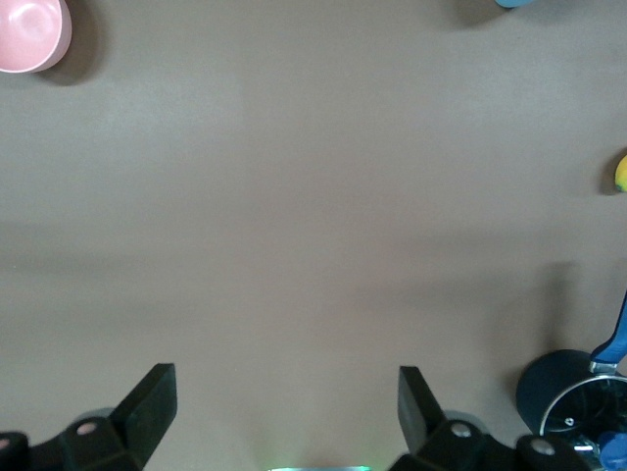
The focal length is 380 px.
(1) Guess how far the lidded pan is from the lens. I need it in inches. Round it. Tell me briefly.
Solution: The camera sees the lidded pan at a depth of 23 in.
